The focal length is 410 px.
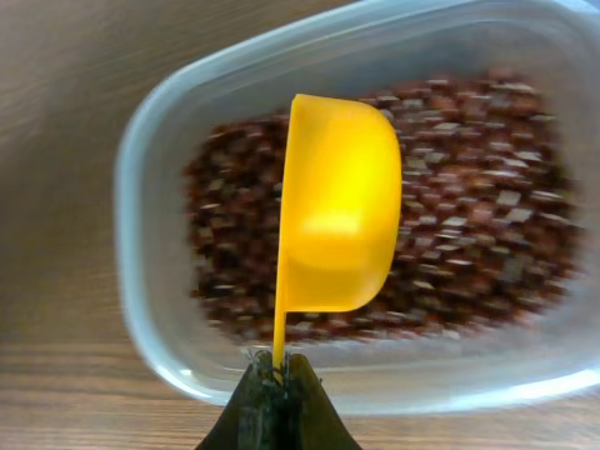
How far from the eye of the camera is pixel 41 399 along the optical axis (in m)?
0.233

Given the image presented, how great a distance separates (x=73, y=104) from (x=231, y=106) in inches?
6.43

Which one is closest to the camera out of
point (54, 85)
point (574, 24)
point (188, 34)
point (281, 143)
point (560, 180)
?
point (574, 24)

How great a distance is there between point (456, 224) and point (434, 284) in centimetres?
2.3

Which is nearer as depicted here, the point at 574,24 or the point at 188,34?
the point at 574,24

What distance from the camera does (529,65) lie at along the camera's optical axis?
0.133 meters

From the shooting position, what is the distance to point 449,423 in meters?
0.171

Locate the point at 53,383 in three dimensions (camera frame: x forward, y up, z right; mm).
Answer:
(232, -93, -145)

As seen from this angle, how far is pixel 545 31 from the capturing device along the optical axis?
0.395 ft

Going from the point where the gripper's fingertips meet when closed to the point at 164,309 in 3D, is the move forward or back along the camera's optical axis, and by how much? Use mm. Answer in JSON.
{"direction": "forward", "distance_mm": 47}

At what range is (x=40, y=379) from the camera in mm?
235

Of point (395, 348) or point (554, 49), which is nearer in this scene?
point (554, 49)

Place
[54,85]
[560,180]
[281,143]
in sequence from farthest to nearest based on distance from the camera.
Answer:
[54,85], [281,143], [560,180]

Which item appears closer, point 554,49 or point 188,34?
point 554,49

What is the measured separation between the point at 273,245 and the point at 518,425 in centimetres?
12.1

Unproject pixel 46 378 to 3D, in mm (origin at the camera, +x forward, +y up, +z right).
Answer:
(234, -91, -150)

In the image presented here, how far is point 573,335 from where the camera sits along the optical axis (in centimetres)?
12.0

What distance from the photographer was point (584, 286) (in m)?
0.127

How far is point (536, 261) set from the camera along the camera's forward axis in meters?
0.134

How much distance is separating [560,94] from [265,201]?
0.105 metres

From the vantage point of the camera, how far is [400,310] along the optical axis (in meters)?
0.150

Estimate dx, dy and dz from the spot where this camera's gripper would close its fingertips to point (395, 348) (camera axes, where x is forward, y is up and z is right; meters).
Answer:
(0.054, -0.010, 0.038)

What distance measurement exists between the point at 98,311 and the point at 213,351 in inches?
4.78

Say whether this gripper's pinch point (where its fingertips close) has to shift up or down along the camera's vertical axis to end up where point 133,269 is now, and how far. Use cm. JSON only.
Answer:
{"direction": "up", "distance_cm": 1.9}

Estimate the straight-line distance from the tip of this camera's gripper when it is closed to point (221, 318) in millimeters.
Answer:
68

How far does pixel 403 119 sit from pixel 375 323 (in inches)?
2.98

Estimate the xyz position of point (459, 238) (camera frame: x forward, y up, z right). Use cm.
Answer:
(14.5, -0.5, 5.6)
